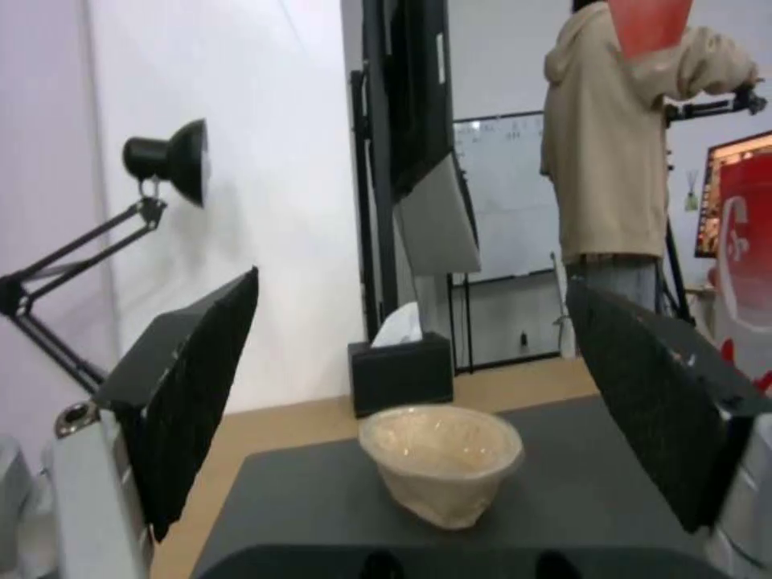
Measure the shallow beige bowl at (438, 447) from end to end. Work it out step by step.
Physical span ≈ 13.3 cm
Opposite edges: (398, 502), (466, 409)
Span in pixels = sqrt((466 - 398)^2 + (502 - 409)^2) = 115 px
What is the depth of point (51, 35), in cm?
78.4
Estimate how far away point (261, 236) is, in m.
0.87
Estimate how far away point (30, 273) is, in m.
0.64
